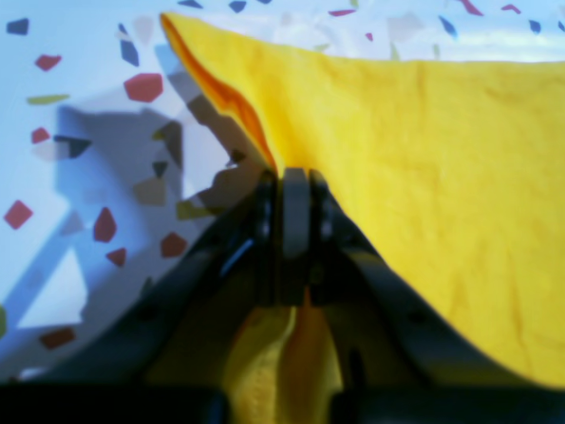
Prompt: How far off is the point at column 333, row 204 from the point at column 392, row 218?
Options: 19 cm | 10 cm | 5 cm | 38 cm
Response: 5 cm

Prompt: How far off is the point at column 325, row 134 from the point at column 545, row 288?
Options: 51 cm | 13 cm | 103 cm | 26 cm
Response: 13 cm

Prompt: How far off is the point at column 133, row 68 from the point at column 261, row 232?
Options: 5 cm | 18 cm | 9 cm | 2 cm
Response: 9 cm

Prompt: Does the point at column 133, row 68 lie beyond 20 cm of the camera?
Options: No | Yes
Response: No

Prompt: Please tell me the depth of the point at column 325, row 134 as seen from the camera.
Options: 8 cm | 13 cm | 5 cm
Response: 13 cm

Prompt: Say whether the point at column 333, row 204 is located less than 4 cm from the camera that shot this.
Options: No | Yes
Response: No

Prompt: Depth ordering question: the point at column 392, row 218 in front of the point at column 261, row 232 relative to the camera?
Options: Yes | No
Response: No

